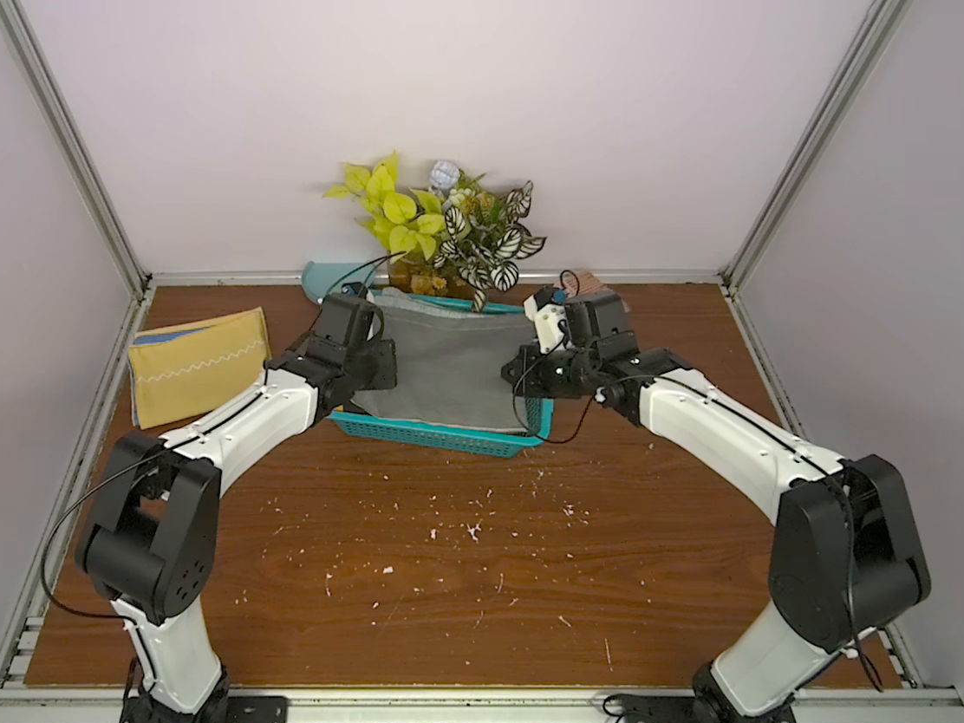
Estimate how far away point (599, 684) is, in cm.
78.5
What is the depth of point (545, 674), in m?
0.789
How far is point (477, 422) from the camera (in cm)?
88.9
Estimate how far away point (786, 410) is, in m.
1.099
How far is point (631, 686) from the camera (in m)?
0.782
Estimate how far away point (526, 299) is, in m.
0.857
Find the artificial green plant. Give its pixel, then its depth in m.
(456, 236), 0.942 m
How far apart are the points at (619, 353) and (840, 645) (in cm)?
32.9
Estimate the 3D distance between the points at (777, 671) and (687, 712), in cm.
23.3
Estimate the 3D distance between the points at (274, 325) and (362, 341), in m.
0.445
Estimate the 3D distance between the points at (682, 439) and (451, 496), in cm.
42.1
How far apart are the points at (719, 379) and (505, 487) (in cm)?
43.9
